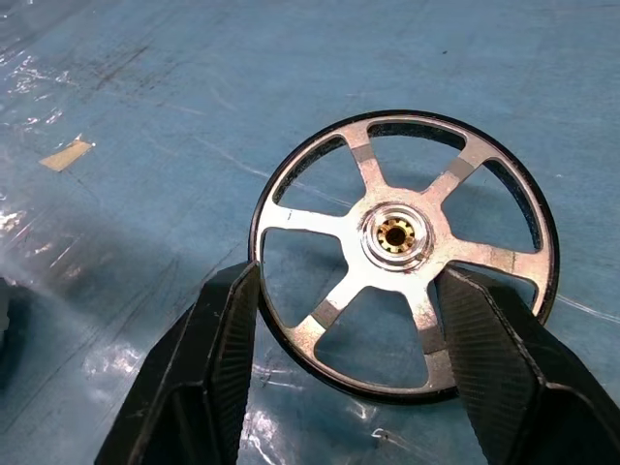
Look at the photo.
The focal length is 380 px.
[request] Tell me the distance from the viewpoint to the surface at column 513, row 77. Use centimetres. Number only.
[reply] 17.7
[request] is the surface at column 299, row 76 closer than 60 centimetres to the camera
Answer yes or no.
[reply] Yes
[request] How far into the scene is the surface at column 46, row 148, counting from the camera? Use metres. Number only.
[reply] 0.247
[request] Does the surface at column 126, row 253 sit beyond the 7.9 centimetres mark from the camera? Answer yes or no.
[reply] Yes
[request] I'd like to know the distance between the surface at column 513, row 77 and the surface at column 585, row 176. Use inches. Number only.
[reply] 2.6
